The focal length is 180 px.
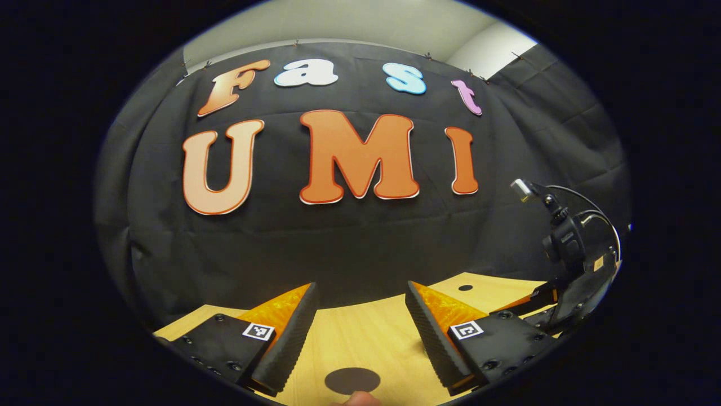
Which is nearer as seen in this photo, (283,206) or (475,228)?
(283,206)

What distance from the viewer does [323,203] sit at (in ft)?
1.555

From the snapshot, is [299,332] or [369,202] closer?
[299,332]

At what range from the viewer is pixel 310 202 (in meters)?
0.464

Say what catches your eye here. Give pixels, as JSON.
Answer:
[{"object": "coaster", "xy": [352, 380]}]

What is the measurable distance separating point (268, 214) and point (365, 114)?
0.466 meters

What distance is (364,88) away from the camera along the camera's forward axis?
0.536 m

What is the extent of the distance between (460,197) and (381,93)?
0.557 m

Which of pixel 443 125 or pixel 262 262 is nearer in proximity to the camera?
pixel 262 262

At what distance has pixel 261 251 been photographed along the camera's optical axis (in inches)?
16.78

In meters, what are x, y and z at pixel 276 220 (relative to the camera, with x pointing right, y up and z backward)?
(-0.222, -0.040, -0.440)

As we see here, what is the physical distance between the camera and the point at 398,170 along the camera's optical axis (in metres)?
0.556

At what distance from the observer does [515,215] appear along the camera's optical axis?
0.631m

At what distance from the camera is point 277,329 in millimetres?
66

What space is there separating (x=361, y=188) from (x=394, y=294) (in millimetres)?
417

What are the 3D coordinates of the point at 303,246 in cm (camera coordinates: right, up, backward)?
(-15.4, -12.1, -46.2)

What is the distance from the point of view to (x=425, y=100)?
61.2 cm

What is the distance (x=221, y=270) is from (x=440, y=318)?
56.7 centimetres
